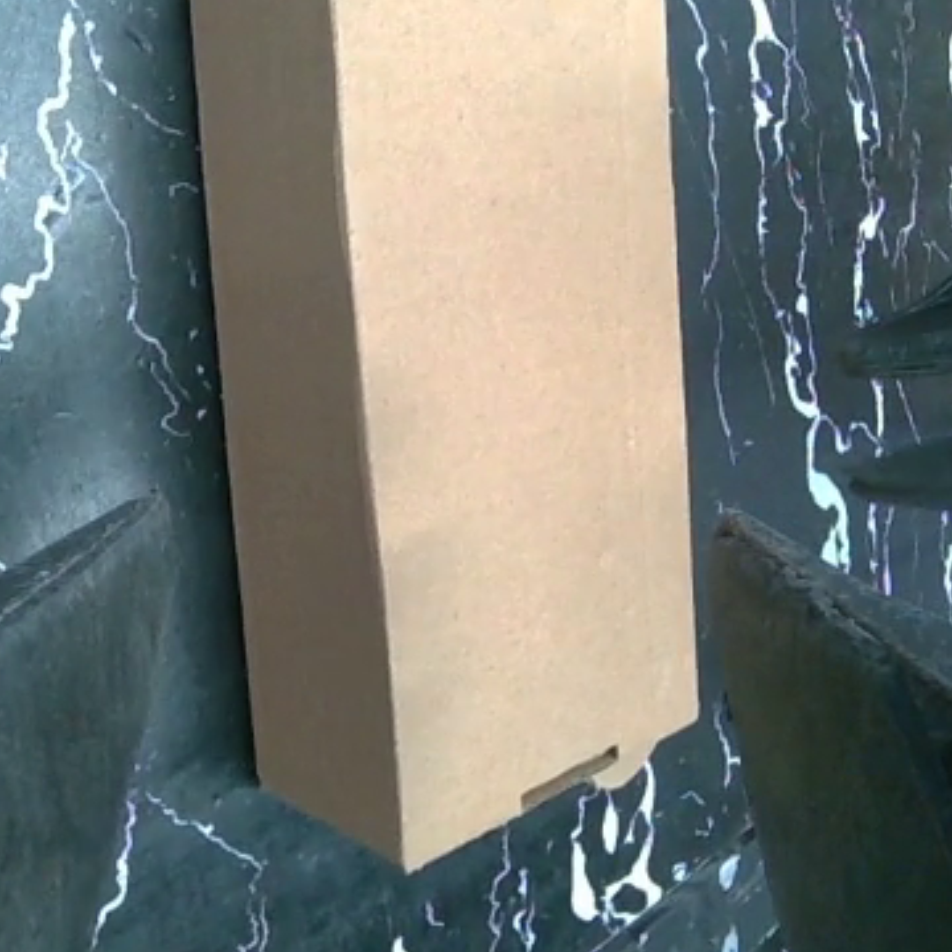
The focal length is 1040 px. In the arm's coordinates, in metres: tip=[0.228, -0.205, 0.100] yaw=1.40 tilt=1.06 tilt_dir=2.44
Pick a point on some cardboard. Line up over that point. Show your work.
Cardboard: pixel (432, 70)
Where the gripper would land: (158, 486)
Error right in the image ≈ 0.026 m
Error up in the image ≈ 0.078 m
Image right, in the arm's axes = (cos(yaw), sin(yaw)) = (cos(1.40), sin(1.40)) = (0.170, 0.985)
Image up, in the arm's axes = (-sin(yaw), cos(yaw)) = (-0.985, 0.170)
Move = error right × image right + error up × image up = 0.026 × (0.170, 0.985) + 0.078 × (-0.985, 0.170) = (-0.072, 0.039) m
New position = tip + move = (0.228, -0.205) + (-0.072, 0.039) = (0.156, -0.166) m
Distance to move = √((-0.072)² + 0.039²) = 0.082 m
Already lined up (within 0.02 m)? 0.082 ≥ 0.02, so no
